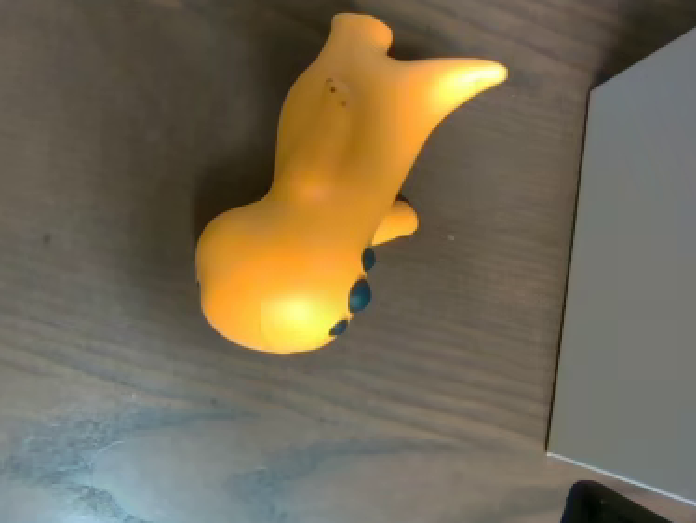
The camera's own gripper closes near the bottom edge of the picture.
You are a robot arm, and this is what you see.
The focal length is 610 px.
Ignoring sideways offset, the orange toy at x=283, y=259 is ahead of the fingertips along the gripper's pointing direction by 132 mm.
